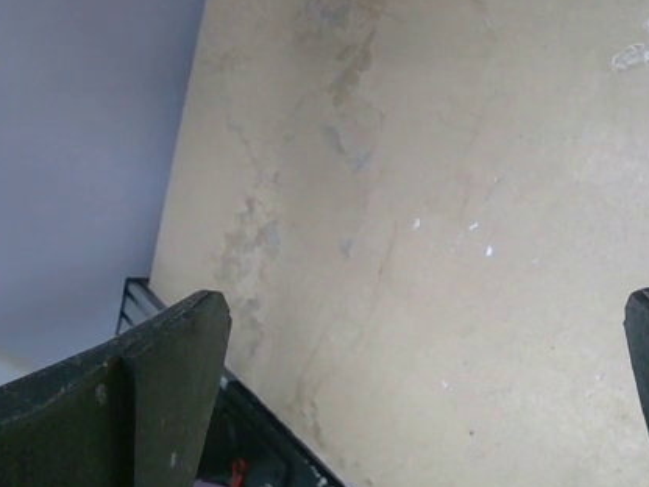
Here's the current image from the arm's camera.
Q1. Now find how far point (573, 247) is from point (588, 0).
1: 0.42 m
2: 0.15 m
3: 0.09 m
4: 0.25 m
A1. 2

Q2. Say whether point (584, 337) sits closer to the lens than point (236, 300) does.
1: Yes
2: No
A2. 1

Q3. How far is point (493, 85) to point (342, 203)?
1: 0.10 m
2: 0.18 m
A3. 2

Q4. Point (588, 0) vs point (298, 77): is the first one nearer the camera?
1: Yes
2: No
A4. 1

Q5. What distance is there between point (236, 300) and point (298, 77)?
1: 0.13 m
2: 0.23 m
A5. 2

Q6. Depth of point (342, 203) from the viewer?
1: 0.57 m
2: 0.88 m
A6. 1

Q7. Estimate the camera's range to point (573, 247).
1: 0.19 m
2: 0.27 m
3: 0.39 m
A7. 3

